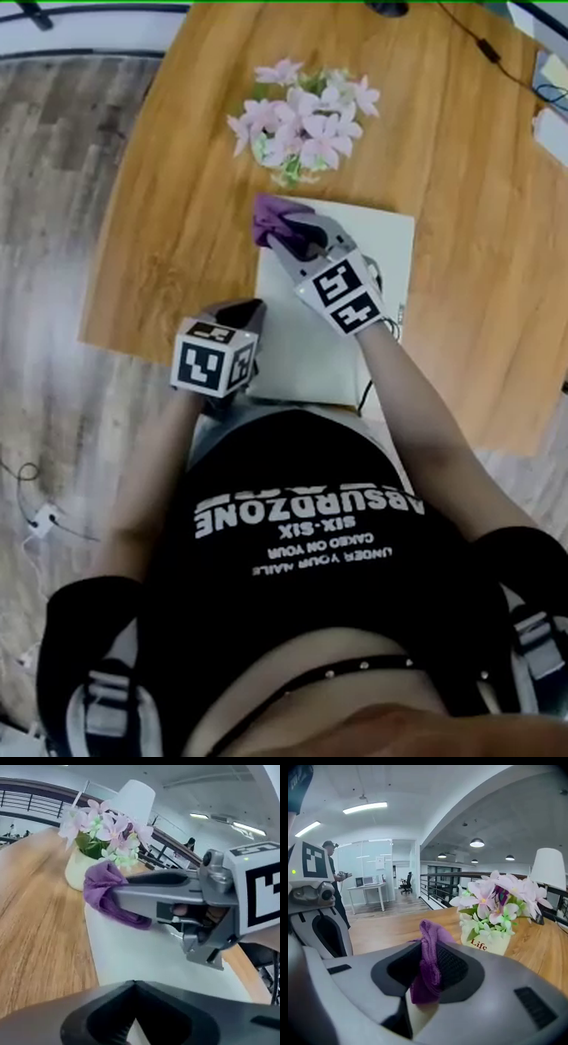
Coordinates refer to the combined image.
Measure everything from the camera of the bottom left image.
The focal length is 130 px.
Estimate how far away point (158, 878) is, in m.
0.17
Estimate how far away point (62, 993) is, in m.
0.12
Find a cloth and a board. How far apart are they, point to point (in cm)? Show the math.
Cloth: pixel (106, 891), depth ~ 15.2 cm
Board: pixel (134, 953), depth ~ 14.5 cm
Offset in the image plane ~ 8.0 cm
Depth offset = 15.2 - 14.5 = 0.7 cm
Straight-line distance = sqrt(offset in the image plane**2 + depth offset**2) = sqrt(8.0**2 + 0.7**2) = 8.0 cm
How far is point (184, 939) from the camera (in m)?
0.15
